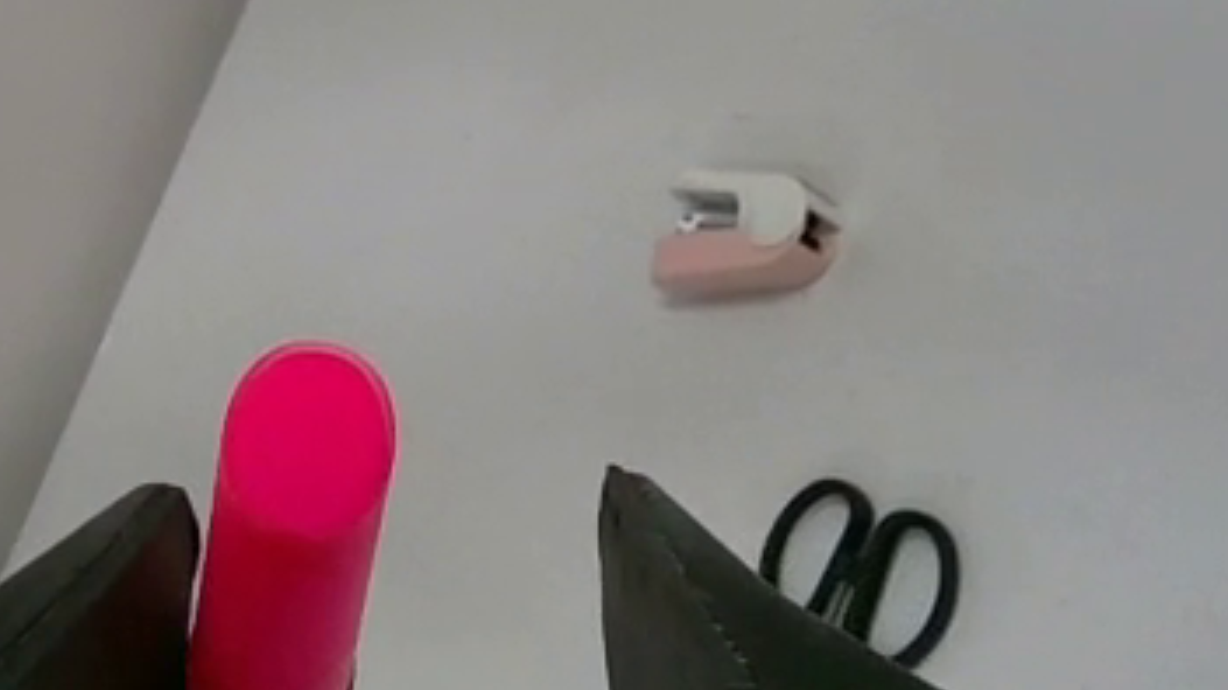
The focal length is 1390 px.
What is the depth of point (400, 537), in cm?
56.7
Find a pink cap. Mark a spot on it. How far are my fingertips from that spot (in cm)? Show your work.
Where the fingertips would meet: pixel (395, 507), depth: about 14.9 cm
Pink cap: pixel (309, 443), depth: about 12.4 cm
Ahead = object depth - fingertip depth = 12.4 - 14.9 = -2.5 cm
Right of the fingertips: about -0.7 cm
Down from the fingertips: about -0.9 cm
Distance = sqrt(ahead^2 + right^2 + down^2) = sqrt((-2.5)^2 + (-0.7)^2 + (-0.9)^2) = 2.7 cm
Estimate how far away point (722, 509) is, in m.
0.460
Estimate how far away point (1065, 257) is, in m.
0.404
